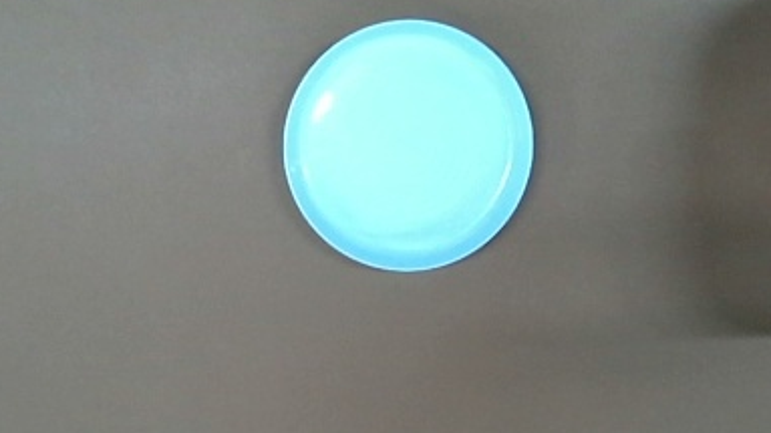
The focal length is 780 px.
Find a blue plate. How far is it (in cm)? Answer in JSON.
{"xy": [409, 123], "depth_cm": 58.9}
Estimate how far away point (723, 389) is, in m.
0.617
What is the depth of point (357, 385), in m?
0.632
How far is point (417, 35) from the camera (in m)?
0.572
